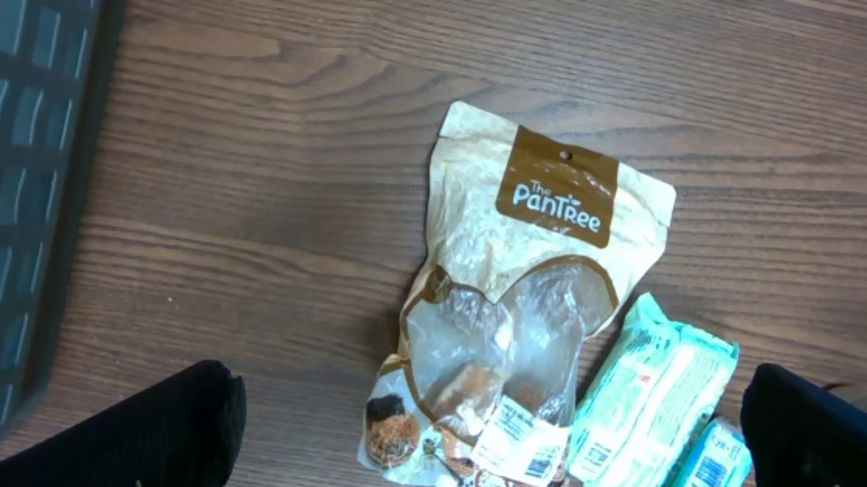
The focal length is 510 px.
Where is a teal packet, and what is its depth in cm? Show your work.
Position in the image: (656, 388)
Opposite edges: (595, 378), (696, 432)
Size in the image = √((696 - 595)² + (432 - 378)²) = 115 px
Actual size ≈ 7.0 cm
Depth = focal length · actual size / size in the image = 510 · 7.0 / 115 = 31.0 cm
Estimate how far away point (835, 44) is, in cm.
33.6
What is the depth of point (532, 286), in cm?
28.2
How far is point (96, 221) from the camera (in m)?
0.296
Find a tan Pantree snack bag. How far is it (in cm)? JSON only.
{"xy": [549, 217], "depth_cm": 28.5}
